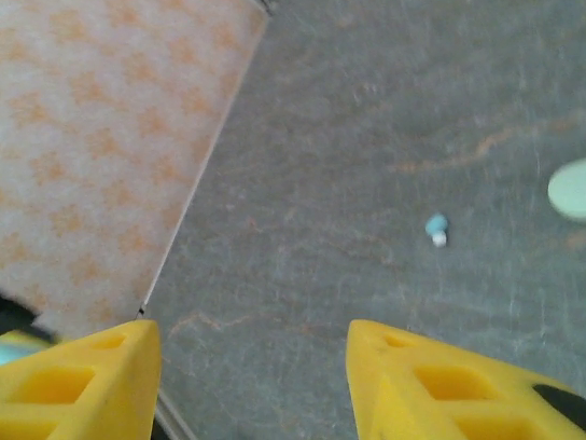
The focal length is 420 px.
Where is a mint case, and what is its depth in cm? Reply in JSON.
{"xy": [576, 190], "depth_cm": 30.7}
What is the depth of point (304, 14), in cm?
69.2
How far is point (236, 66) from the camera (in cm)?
84.6
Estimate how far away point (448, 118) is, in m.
0.431
